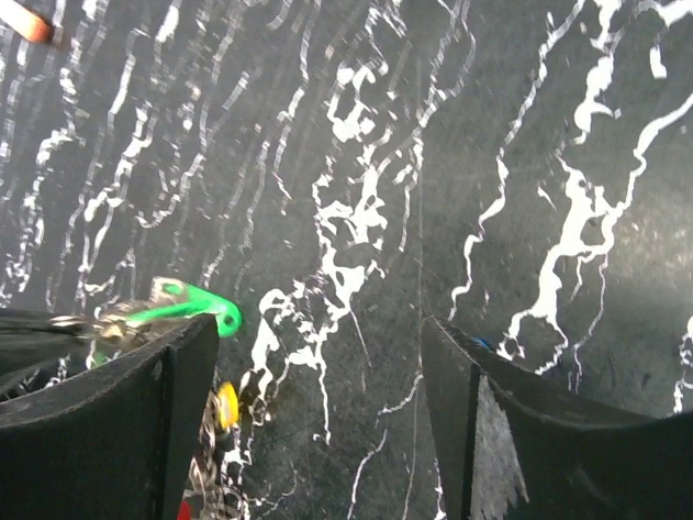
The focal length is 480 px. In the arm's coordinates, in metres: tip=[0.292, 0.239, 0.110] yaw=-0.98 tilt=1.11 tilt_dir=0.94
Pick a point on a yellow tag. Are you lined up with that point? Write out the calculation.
Yellow tag: at (228, 407)
Spot straight below the gripper: (434, 326)
Gap right in the picture ≈ -0.136 m
Gap up in the picture ≈ -0.048 m
Picture right, in the arm's axes = (cos(yaw), sin(yaw)) = (cos(-0.98), sin(-0.98)) = (0.557, -0.830)
Picture up, in the arm's axes = (-sin(yaw), cos(yaw)) = (0.830, 0.557)
Move = gap right × picture right + gap up × picture up = -0.136 × (0.557, -0.830) + (-0.048) × (0.830, 0.557) = (-0.116, 0.086) m
Goal = tip + move = (0.292, 0.239) + (-0.116, 0.086) = (0.176, 0.325) m
Distance to move = √((-0.116)² + 0.086²) = 0.144 m
Lined up (within 0.02 m)? 0.144 ≥ 0.02, so no
